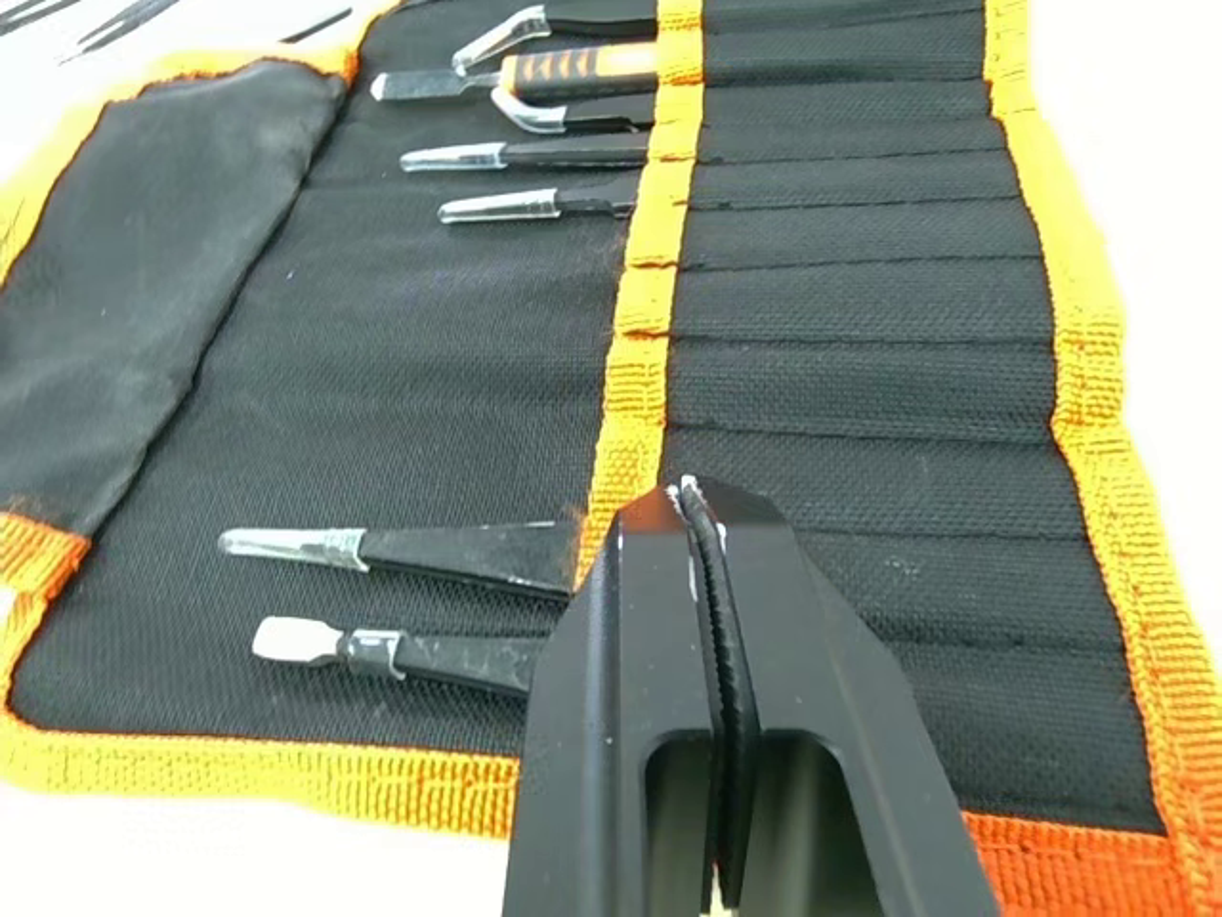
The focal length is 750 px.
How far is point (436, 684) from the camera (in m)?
0.105
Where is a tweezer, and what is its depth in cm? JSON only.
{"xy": [613, 199], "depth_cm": 15.5}
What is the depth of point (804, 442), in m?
0.117
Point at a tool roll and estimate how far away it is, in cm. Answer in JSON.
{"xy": [837, 306], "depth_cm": 12.8}
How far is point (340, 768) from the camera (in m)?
0.100
